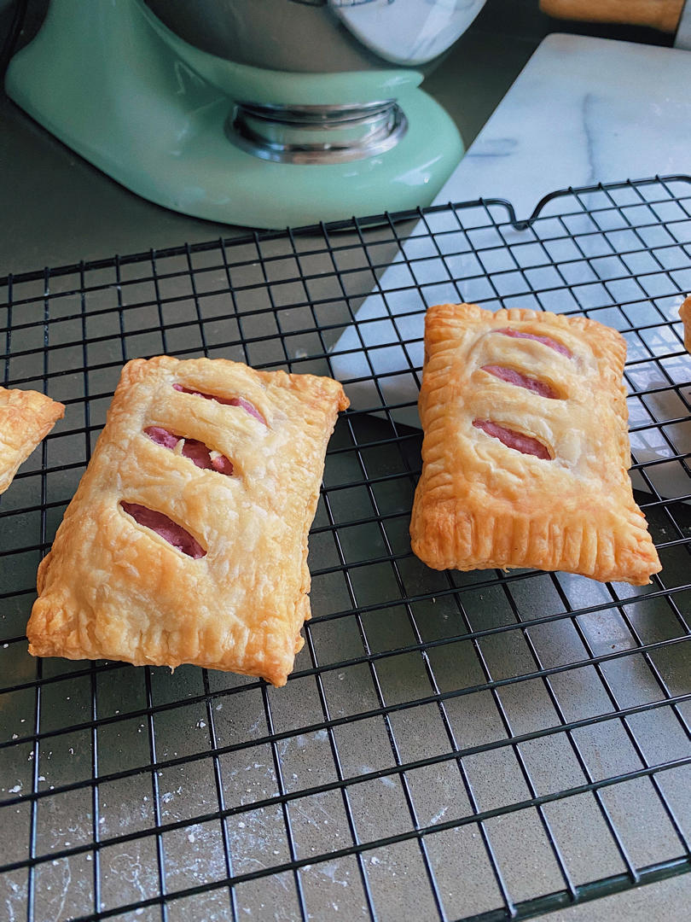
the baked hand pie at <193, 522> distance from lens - 0.48 m
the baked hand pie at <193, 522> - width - 0.09 m
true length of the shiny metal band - 0.10 m
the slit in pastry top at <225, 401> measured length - 0.04 m
